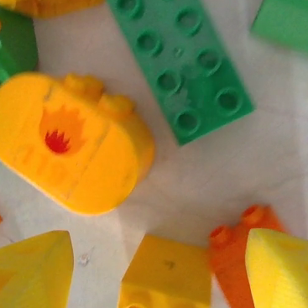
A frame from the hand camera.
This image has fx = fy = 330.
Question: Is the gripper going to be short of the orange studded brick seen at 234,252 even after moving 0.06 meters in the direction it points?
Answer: No.

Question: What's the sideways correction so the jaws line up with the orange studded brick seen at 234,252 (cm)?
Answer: Should be 3.0 centimeters to the right.

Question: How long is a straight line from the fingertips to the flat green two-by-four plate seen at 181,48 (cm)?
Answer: Distance is 6.8 centimeters.

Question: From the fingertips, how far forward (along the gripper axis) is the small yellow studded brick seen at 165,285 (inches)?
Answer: 0.4 inches.

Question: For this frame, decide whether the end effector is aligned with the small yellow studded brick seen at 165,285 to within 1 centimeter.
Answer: No.

